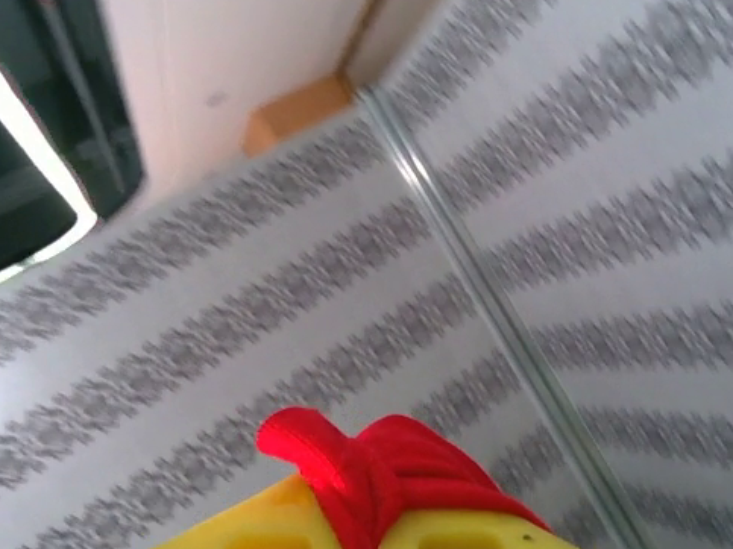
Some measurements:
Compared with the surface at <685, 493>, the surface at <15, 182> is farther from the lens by 288 cm.
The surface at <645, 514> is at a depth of 88 cm.
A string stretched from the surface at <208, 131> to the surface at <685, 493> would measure 343 cm.
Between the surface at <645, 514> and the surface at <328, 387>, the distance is 51 cm.
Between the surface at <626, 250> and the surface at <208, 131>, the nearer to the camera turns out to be the surface at <626, 250>.
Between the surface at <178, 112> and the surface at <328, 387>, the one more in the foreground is the surface at <328, 387>.
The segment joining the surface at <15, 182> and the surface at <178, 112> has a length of 122 cm.
